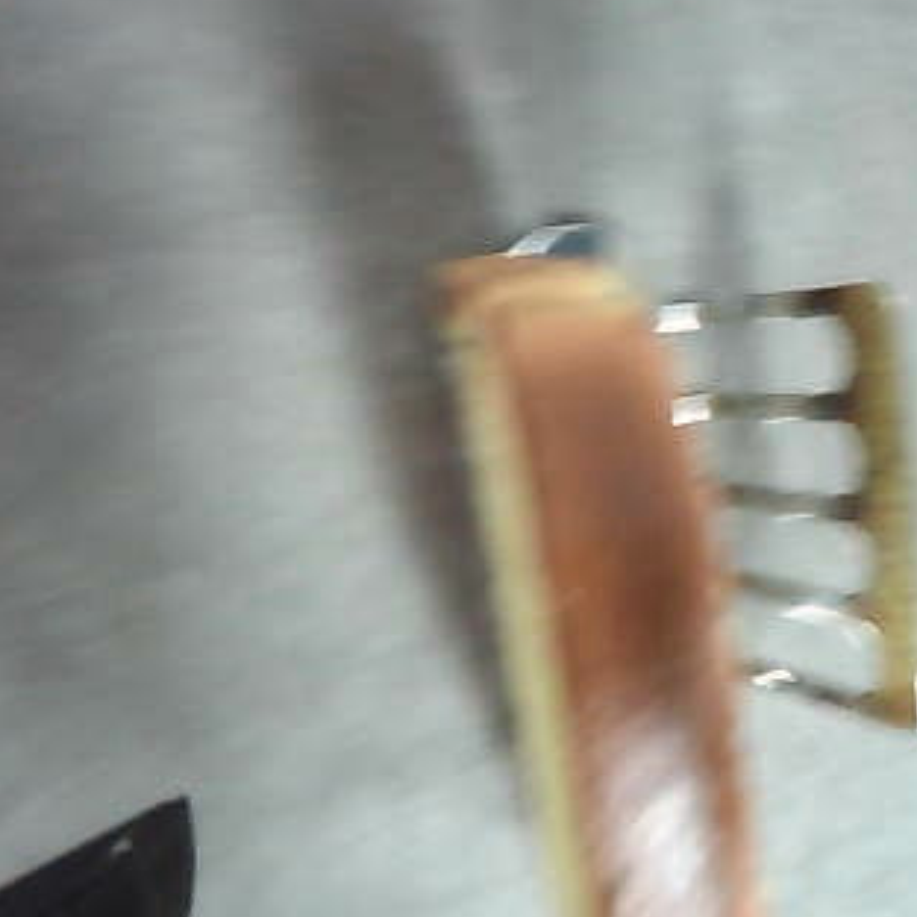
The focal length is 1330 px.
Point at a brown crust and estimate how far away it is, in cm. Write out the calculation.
Position in the image: (621, 512)
Opposite edges: (565, 701), (732, 667)
Span in the image = √((732 − 565)² + (701 − 667)²) = 170 px
Physical span ≈ 1.8 cm
Depth = focal length × physical span ÷ span in the image = 1330 × 1.8 ÷ 170 = 14.1 cm
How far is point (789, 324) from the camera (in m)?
0.283
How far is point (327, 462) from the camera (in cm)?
25.4
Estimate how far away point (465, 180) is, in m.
0.256
